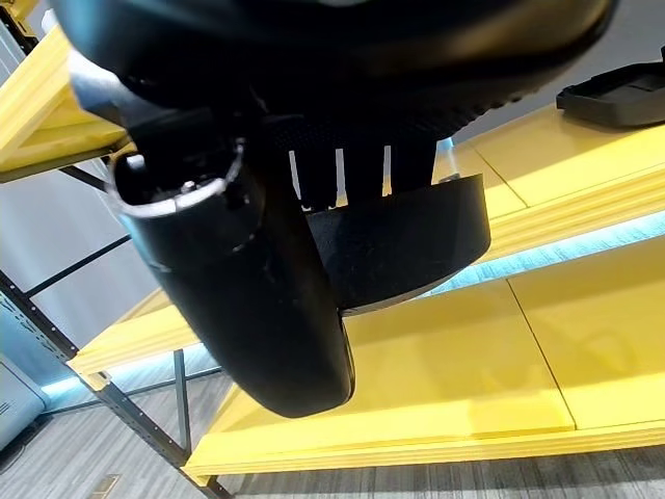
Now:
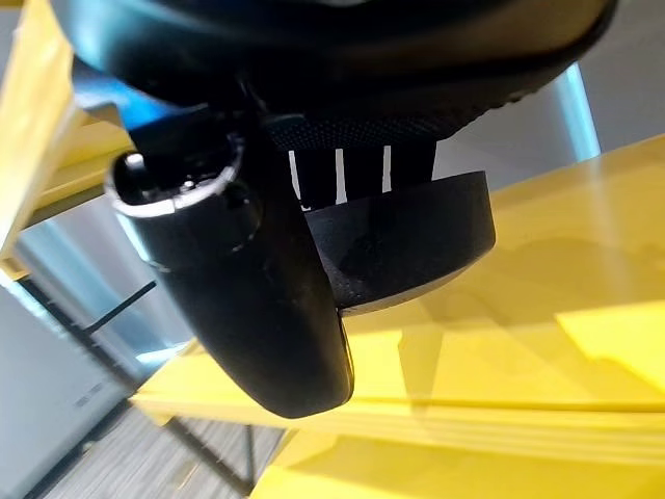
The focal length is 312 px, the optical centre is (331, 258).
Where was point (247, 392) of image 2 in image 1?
on the gripper
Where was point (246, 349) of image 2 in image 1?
on the gripper
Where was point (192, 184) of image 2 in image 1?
on the gripper
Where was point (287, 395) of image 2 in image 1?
on the gripper
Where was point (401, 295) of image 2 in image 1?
on the gripper
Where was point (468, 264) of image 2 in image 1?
on the gripper
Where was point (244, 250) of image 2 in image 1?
on the gripper
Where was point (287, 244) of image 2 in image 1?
on the gripper
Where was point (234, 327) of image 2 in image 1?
on the gripper
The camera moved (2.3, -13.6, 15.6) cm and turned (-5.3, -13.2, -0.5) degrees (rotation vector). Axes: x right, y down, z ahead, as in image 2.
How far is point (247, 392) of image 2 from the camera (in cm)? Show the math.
Match in image 1: it moves with the camera, so can't triangulate
Depth: about 7.8 cm
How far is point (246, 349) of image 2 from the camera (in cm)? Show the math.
Match in image 1: it moves with the camera, so can't triangulate
Depth: about 6.8 cm
